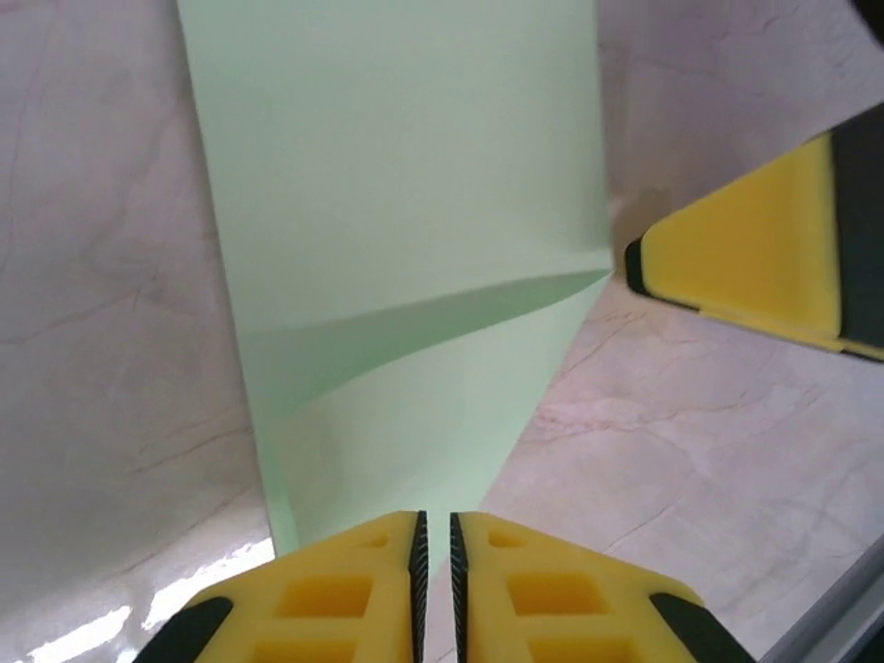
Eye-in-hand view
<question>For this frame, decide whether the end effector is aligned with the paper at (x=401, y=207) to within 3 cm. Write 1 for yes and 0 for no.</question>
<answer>0</answer>
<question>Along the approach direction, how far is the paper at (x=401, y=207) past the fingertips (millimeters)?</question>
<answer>64 mm</answer>
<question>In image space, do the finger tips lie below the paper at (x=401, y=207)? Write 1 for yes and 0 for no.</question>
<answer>1</answer>
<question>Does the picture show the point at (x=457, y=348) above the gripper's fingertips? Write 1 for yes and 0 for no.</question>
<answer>1</answer>
